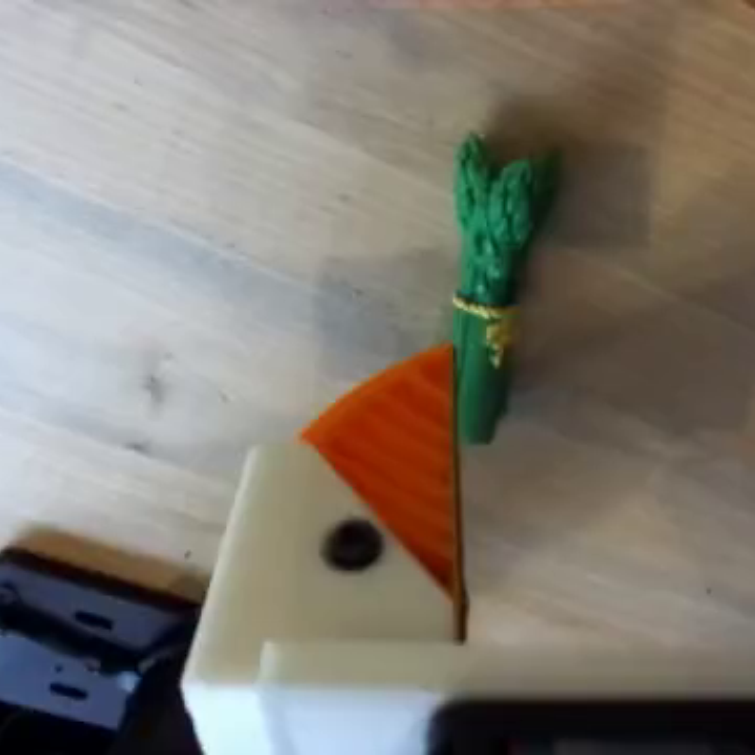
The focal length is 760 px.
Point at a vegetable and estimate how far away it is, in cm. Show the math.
Pixel: (493, 275)
Opposite edges: (471, 444), (507, 161)
Size in pixels = √((507 − 471)² + (444 − 161)²) = 285 px
Physical size ≈ 9.9 cm
Distance = focal length × physical size ÷ size in pixels = 760 × 9.9 ÷ 285 = 26.4 cm
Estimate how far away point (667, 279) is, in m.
0.286
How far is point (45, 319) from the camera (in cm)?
26.8
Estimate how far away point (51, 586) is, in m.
0.296
